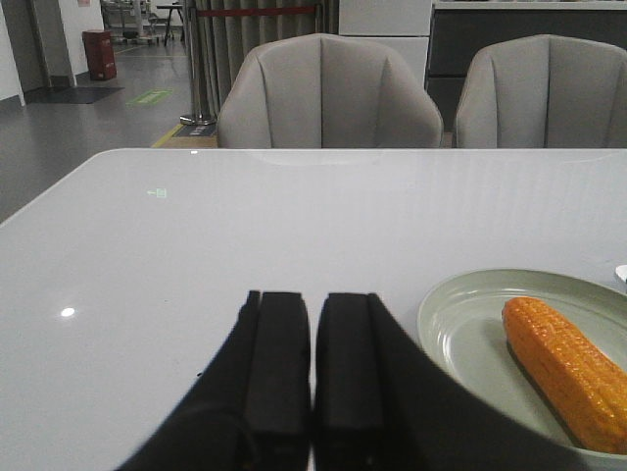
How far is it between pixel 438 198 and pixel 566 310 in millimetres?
274

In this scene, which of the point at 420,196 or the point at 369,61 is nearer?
the point at 420,196

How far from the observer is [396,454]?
7.0 cm

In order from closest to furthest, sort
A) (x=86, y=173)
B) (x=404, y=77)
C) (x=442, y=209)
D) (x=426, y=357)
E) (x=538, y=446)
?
1. (x=538, y=446)
2. (x=426, y=357)
3. (x=442, y=209)
4. (x=86, y=173)
5. (x=404, y=77)

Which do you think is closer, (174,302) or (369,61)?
(174,302)

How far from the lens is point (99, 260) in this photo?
0.510 meters

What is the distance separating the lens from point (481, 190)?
68.5 centimetres

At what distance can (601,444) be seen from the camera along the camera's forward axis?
269mm

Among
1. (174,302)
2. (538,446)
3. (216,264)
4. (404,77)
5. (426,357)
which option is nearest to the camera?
(538,446)

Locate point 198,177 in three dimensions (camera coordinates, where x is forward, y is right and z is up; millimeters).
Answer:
(733, -177, 56)

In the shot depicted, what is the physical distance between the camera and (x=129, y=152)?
0.827m

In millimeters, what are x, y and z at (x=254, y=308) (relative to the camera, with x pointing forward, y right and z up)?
(104, -13, -20)

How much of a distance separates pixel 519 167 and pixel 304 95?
52.0 cm

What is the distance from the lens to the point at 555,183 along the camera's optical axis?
70.8 cm

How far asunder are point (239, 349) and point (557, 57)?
1239mm

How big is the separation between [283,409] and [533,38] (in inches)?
49.73

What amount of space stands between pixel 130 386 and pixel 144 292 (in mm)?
121

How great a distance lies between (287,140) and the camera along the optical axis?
1106 millimetres

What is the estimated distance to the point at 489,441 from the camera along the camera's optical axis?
0.207 ft

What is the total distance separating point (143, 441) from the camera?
1.001 ft

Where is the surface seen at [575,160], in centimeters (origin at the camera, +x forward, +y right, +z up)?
(80.5, 43.4, 8.8)

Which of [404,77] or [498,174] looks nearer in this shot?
[498,174]

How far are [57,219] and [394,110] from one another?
28.29 inches
